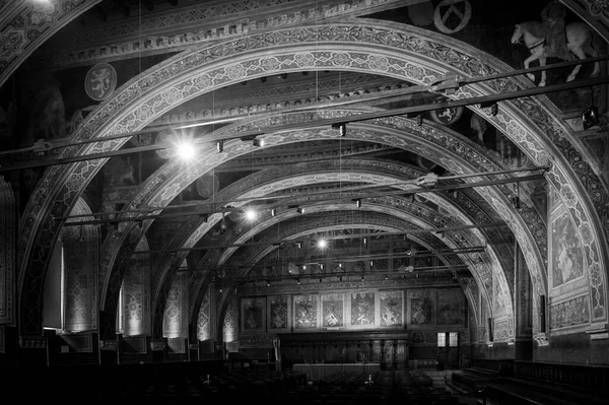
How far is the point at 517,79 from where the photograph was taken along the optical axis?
1232 centimetres

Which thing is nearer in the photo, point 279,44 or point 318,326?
point 279,44

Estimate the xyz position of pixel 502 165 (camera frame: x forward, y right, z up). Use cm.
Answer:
(1777, 532, 98)

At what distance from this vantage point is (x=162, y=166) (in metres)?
20.8

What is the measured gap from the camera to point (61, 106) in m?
15.8

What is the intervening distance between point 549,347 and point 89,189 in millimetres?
14410

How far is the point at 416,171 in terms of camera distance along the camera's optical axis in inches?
915

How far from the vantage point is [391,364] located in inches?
1443

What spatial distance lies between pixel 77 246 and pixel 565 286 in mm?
14808

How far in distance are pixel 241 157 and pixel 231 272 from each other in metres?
14.4

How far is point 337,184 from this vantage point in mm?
27531

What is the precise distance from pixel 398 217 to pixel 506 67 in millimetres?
20663

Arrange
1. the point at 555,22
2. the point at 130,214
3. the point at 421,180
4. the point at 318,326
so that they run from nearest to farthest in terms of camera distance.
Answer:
the point at 555,22
the point at 421,180
the point at 130,214
the point at 318,326

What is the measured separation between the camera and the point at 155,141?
19656mm

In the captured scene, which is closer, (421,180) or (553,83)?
(553,83)

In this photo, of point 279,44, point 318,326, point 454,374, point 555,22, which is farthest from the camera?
point 318,326

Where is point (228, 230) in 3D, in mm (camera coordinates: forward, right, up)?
(30594, -3493, -1313)

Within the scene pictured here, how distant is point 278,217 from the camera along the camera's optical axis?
3070cm

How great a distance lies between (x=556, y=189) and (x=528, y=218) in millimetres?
4384

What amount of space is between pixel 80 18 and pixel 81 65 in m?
1.05

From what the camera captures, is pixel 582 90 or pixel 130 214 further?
pixel 130 214

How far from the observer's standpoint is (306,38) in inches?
539

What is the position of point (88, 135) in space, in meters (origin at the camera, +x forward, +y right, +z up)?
(15.58, -5.07, 1.58)
